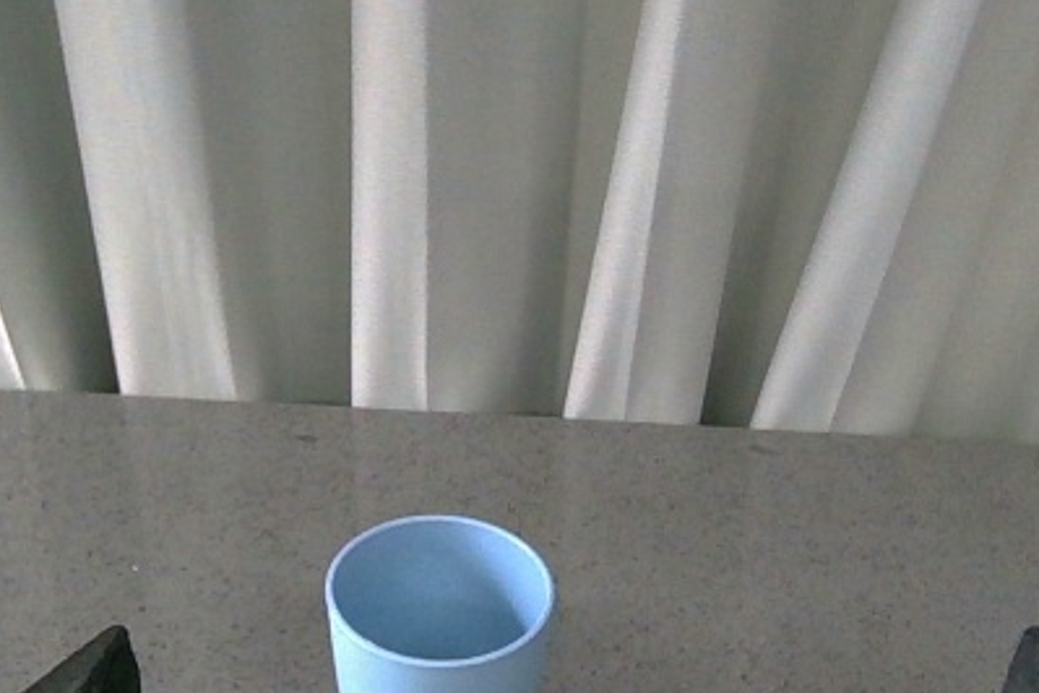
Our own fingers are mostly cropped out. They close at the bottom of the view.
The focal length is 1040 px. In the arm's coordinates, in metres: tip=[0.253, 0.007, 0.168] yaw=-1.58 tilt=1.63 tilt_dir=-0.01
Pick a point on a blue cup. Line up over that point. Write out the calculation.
Blue cup: at (441, 668)
Going straight down, the gripper lands: below the image
Gap right in the image ≈ -0.013 m
Gap up in the image ≈ 0.180 m
Image right, in the arm's axes = (cos(yaw), sin(yaw)) = (cos(-1.58), sin(-1.58)) = (-0.009, -1.000)
Image up, in the arm's axes = (-sin(yaw), cos(yaw)) = (1.000, -0.009)
Move = gap right * image right + gap up * image up = -0.013 * (-0.009, -1.000) + 0.180 * (1.000, -0.009) = (0.180, 0.011) m
New position = tip + move = (0.253, 0.007) + (0.180, 0.011) = (0.433, 0.018) m
Distance to move = sqrt(0.180^2 + 0.011^2) = 0.180 m
Lined up already (within 0.02 m)? 0.180 >= 0.02, so no
